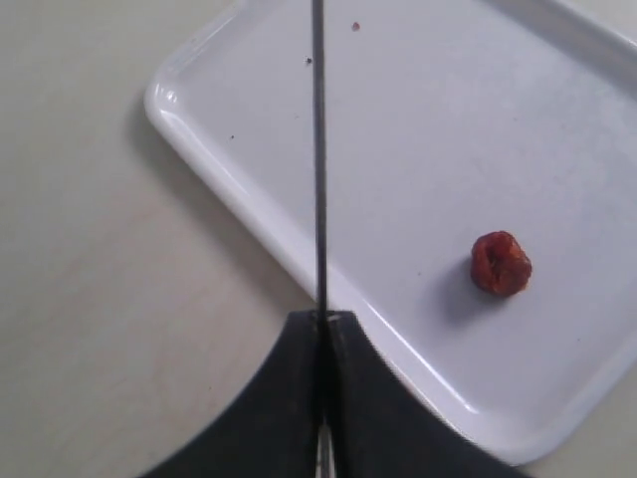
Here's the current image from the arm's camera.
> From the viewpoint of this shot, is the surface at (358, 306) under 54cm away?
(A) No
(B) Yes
B
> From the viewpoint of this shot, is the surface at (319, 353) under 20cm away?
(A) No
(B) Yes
B
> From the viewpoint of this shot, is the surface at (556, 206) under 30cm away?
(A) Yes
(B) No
A
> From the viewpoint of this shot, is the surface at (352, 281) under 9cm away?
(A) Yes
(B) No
B
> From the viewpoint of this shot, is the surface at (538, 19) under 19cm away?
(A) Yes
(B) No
B
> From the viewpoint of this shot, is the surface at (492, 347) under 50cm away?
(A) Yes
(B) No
A
